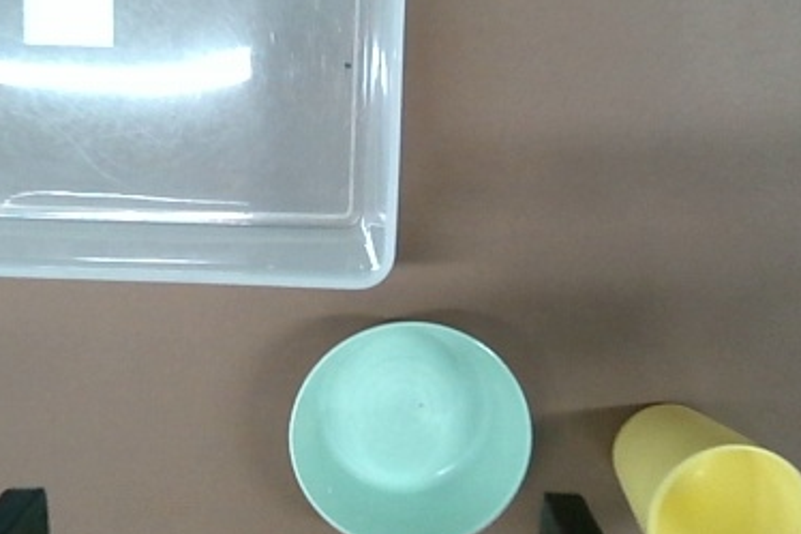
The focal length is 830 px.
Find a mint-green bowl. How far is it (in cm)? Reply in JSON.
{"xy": [412, 432], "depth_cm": 45.5}
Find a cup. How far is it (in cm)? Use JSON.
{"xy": [727, 513], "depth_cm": 42.3}
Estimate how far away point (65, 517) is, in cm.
46.2
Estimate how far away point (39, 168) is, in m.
0.435
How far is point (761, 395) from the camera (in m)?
0.456
